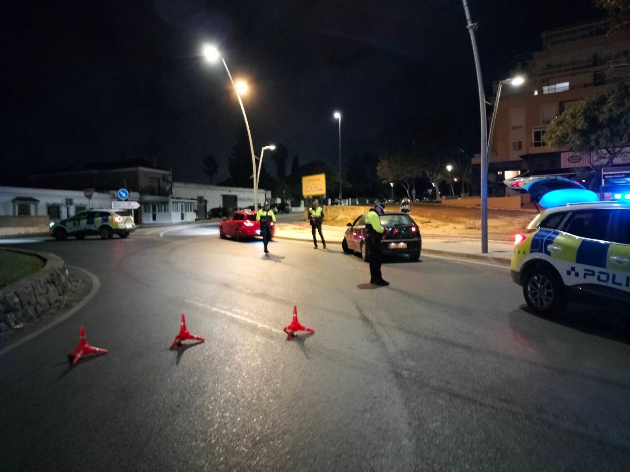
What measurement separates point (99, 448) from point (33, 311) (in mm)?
5259

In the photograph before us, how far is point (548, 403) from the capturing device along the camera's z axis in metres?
4.21

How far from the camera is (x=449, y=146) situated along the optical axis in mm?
53031

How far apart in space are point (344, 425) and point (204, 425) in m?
1.09

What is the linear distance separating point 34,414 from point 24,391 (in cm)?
69

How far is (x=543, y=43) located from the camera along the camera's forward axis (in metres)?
49.2

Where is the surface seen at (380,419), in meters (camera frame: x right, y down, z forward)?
(0.51, 1.45, 3.93)

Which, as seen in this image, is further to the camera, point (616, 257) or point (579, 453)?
point (616, 257)

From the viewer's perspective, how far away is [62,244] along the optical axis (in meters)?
22.1

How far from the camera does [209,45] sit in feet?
69.3

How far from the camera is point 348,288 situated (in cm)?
998

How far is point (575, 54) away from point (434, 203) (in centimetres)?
1782

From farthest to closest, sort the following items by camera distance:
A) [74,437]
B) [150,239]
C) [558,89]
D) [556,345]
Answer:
[558,89] > [150,239] > [556,345] > [74,437]

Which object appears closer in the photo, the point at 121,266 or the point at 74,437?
the point at 74,437

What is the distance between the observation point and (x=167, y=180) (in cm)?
5928

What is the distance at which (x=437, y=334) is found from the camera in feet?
21.1

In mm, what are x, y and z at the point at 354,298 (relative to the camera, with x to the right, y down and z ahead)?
(700, 1122, 8922)

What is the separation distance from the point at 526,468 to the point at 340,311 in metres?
4.84

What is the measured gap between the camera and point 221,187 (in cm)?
6600

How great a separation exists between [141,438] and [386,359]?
270 centimetres

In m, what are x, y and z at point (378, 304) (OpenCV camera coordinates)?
(1.06, 1.15, 8.38)

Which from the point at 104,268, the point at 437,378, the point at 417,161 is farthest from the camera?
the point at 417,161

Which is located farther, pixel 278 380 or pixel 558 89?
pixel 558 89
